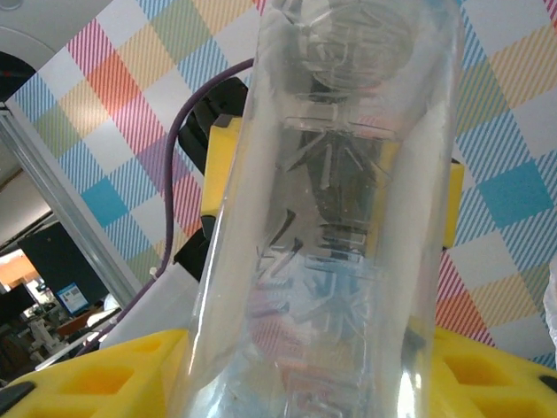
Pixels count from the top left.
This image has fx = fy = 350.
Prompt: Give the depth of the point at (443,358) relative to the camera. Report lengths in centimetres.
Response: It's 6.9 cm away.

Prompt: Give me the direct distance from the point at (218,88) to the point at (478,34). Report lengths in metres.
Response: Estimated: 0.450 m.

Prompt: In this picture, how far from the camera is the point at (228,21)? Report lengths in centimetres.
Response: It's roughly 56.3 cm from the lens.

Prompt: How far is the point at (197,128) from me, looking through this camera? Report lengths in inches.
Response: The point at (197,128) sits about 10.5 in away.

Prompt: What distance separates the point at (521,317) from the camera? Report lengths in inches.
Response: 24.4 in.

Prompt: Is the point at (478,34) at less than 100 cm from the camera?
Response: yes

